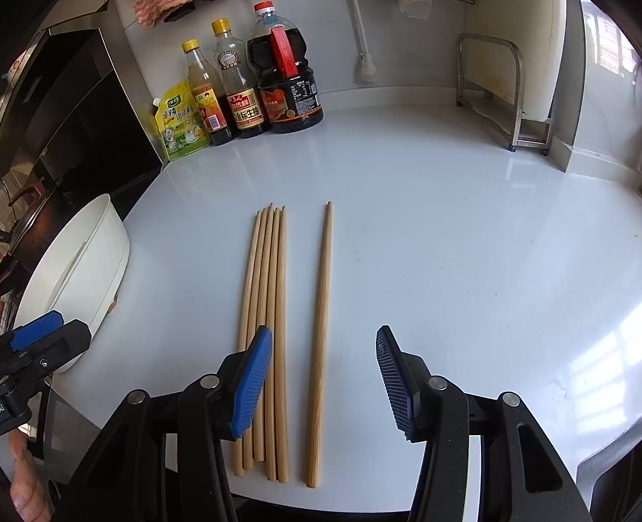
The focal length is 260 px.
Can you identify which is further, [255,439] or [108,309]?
[108,309]

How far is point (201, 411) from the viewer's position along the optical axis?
2.34 inches

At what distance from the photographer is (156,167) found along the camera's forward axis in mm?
495

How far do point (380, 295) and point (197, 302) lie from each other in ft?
0.517

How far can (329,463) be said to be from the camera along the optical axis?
11.4cm

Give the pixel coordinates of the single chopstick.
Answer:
[324, 282]

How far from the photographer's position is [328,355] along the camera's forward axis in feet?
0.522

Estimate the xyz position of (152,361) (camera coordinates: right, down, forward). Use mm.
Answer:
(-149, 87, 179)

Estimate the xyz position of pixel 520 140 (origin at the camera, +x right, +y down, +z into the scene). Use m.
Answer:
(0.285, -0.179, 0.257)

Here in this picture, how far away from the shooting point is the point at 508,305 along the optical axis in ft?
0.491

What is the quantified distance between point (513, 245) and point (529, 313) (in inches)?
2.67

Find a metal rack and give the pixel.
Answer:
[520,94]

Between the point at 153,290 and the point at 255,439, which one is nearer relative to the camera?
the point at 255,439

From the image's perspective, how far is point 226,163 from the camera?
0.395m

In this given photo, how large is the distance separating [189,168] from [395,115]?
40.1cm

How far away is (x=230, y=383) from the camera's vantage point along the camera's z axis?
3.00 inches

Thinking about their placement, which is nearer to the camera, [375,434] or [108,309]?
[375,434]

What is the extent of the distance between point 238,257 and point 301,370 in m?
0.127

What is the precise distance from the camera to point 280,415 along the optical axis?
5.29 inches
